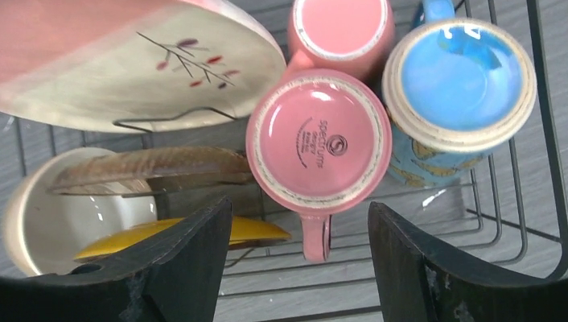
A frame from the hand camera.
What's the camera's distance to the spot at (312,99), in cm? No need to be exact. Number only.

20

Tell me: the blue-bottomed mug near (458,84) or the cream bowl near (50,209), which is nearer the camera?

blue-bottomed mug

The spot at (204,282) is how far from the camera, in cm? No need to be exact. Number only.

11

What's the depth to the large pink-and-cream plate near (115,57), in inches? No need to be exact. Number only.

9

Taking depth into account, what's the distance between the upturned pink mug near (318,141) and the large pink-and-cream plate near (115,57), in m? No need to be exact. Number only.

0.14

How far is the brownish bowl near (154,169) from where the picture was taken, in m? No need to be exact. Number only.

0.21

